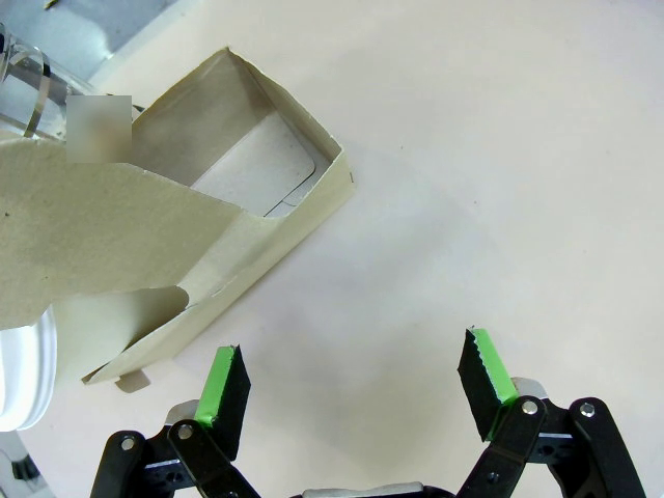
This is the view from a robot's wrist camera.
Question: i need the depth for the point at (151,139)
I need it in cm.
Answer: 20.1 centimeters.

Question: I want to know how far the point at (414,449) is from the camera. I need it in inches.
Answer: 8.9 inches.

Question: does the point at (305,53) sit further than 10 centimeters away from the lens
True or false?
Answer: True.

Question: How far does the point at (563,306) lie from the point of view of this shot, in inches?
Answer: 8.6 inches.

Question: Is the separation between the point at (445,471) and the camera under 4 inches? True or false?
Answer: False.

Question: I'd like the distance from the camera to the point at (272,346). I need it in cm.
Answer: 24.3 centimeters.

